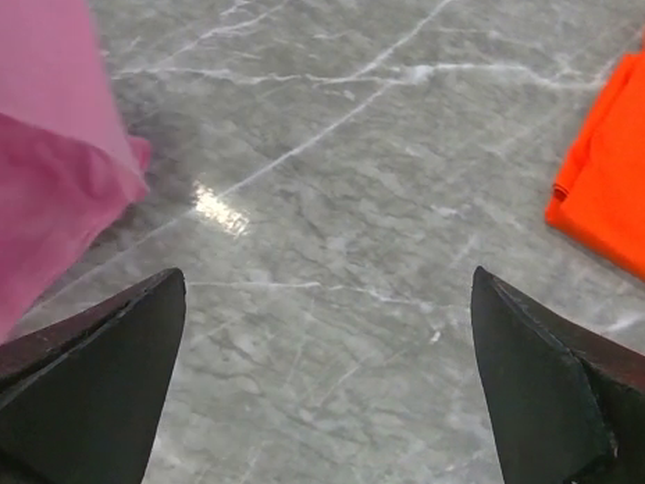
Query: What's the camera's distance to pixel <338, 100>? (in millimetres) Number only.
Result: 380
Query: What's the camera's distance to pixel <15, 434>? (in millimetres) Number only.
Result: 78
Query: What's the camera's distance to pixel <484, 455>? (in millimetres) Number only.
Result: 344
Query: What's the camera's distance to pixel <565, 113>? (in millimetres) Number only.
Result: 388
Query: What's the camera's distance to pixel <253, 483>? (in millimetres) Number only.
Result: 335
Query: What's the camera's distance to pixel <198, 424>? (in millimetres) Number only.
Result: 339
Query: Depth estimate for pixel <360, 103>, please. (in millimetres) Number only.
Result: 381
